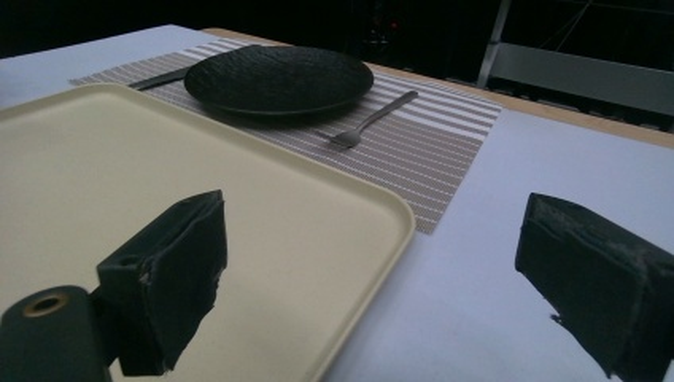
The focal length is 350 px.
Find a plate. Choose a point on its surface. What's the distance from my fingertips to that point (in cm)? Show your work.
Where the fingertips would meet: at (363, 210), depth ≈ 11.2 cm
Plate: at (256, 80), depth ≈ 40.6 cm
Ahead = object depth - fingertip depth = 40.6 - 11.2 = 29.4 cm
Right of the fingertips ≈ -10.2 cm
Down from the fingertips ≈ -13.6 cm
Straight-line distance = √(ahead² + right² + down²) = √(29.4² + (-10.2)² + (-13.6)²) = 34.0 cm
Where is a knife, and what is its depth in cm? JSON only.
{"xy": [174, 75], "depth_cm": 43.0}
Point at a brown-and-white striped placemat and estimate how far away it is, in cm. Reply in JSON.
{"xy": [415, 153], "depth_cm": 30.9}
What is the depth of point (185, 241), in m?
0.069
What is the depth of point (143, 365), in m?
0.065
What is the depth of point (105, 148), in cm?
29.1
